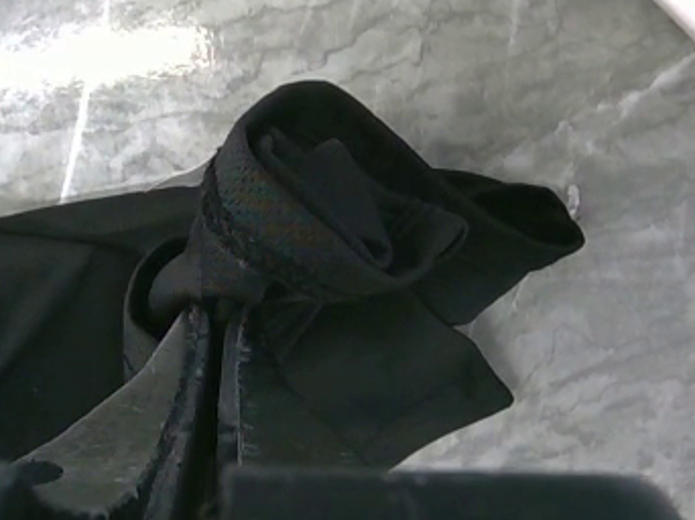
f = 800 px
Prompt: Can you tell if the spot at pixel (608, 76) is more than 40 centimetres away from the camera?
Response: Nope.

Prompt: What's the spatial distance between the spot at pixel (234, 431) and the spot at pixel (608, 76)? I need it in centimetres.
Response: 19.1 centimetres.

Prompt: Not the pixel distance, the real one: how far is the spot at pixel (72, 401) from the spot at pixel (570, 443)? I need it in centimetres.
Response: 16.7 centimetres.

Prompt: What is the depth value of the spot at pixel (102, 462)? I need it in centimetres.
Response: 7.7 centimetres.

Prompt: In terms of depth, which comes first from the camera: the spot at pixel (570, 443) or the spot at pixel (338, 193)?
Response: The spot at pixel (338, 193).

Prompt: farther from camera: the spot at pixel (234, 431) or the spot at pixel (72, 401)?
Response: The spot at pixel (72, 401).

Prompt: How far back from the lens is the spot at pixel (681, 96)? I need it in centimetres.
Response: 24.2 centimetres.

